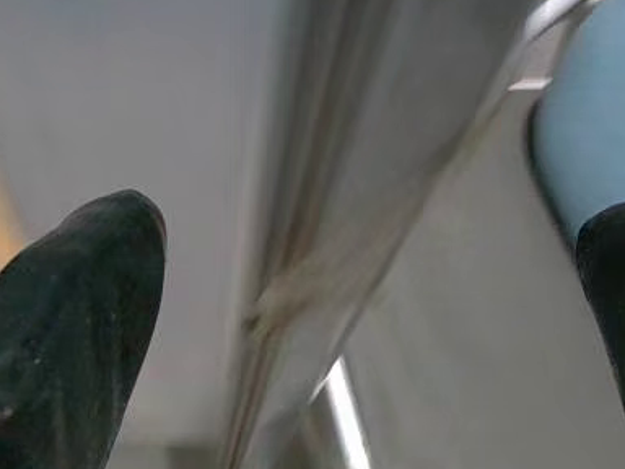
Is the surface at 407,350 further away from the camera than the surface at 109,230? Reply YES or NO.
YES

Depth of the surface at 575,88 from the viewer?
51.1 cm

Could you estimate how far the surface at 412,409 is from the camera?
44.9 cm

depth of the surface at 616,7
49.1 cm

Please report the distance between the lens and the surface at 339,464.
42.4 cm

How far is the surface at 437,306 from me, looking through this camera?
48.8 cm

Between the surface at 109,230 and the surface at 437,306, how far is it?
42.3 cm

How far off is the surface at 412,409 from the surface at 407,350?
4.1 cm

